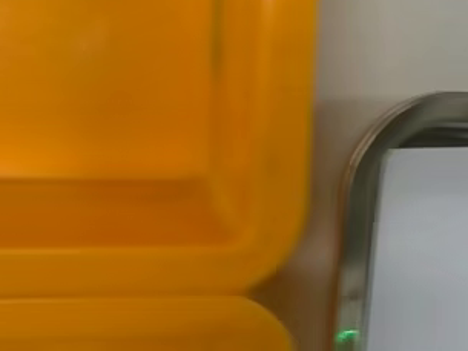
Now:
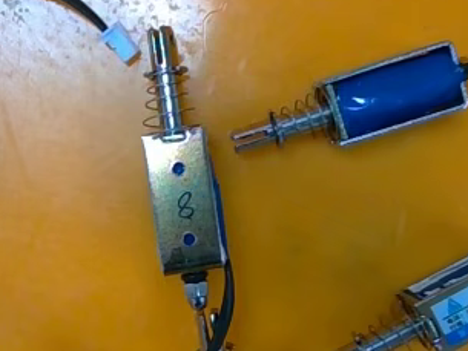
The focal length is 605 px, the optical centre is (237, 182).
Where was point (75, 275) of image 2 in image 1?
out of view
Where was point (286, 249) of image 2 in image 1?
out of view
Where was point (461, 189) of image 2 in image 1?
out of view
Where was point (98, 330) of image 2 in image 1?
out of view
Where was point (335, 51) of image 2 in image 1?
out of view
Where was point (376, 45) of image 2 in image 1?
out of view
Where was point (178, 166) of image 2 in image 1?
out of view
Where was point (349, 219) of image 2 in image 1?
out of view
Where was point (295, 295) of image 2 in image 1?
out of view
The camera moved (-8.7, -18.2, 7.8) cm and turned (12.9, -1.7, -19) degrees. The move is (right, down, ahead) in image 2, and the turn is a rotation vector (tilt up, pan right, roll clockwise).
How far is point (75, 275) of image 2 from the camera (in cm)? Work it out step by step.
In image 1: out of view, so can't triangulate
Depth by eye ≈ 14.0 cm
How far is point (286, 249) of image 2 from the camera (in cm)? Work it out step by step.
In image 1: out of view, so can't triangulate
Depth by eye ≈ 14.3 cm
